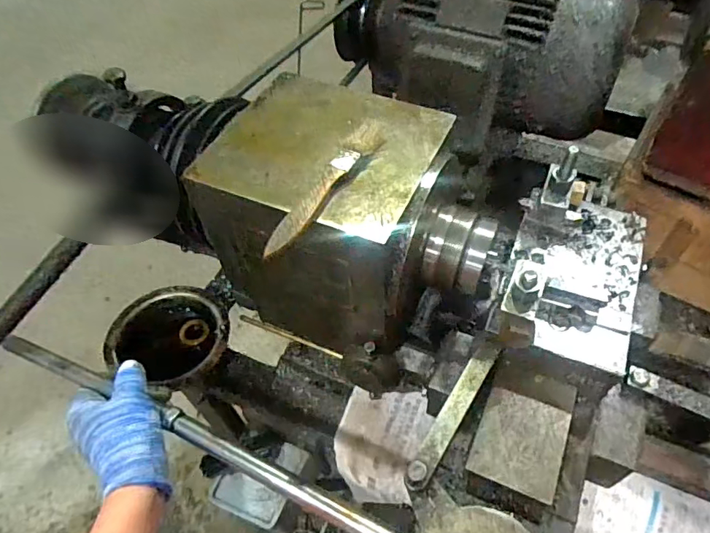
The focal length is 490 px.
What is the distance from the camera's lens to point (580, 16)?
547mm

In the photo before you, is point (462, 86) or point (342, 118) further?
point (462, 86)

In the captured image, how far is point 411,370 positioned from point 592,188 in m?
0.275

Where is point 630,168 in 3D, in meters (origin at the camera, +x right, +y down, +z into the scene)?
(0.316, -0.113, 0.545)

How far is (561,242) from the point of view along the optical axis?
0.450m

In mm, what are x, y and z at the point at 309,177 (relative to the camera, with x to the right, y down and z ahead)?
(-35, -68, 381)

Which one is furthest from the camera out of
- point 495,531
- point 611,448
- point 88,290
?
point 88,290

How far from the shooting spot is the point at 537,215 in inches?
17.92

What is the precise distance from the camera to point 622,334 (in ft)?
1.284

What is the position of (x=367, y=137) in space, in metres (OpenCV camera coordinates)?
(0.010, -0.101, 0.387)

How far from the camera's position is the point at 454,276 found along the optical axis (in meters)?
0.402

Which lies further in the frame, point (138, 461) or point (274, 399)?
point (274, 399)

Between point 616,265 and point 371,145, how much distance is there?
0.814 ft

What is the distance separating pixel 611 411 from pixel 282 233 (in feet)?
1.040

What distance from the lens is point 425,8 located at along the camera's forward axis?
607 millimetres

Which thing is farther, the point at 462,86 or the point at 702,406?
the point at 462,86

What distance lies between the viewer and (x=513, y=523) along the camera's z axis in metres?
0.341

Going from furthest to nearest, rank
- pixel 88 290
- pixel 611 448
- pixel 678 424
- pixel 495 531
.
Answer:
pixel 88 290 > pixel 678 424 > pixel 611 448 > pixel 495 531

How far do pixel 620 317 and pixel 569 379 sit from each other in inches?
2.65

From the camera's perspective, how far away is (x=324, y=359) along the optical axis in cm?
59.8

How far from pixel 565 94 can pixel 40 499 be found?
146.3cm

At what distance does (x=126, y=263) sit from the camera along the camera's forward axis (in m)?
1.649

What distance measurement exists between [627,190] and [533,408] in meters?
0.310
